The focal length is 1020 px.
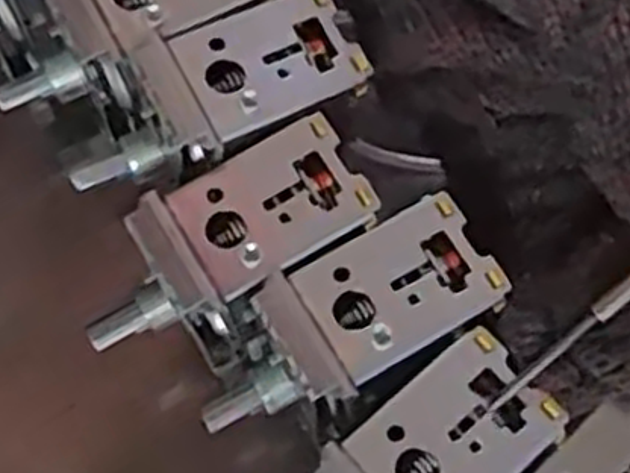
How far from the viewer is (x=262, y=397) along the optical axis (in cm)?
17.5

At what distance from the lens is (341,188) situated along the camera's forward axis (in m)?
0.172

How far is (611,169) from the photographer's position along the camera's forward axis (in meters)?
0.152

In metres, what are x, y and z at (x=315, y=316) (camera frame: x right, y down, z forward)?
(0.000, 0.013, 0.165)

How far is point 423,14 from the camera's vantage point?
0.183 m

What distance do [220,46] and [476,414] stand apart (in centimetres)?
7.6

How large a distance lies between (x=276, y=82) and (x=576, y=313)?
0.209ft

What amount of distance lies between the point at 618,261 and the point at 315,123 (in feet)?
0.181

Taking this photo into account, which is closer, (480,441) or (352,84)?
(480,441)

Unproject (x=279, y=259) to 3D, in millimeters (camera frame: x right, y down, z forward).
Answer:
(-6, 4, 169)

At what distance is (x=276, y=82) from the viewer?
17.8cm

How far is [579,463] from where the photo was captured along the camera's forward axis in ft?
0.531

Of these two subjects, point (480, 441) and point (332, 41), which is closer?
point (480, 441)

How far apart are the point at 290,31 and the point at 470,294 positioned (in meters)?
0.057

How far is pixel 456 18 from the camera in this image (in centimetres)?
18.0

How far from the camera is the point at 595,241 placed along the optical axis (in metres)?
0.168

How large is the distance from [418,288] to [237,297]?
30 mm

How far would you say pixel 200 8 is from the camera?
183mm

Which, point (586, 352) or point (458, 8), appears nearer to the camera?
point (586, 352)

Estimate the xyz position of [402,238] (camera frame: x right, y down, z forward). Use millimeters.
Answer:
(15, 0, 172)

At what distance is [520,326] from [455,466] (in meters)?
0.025
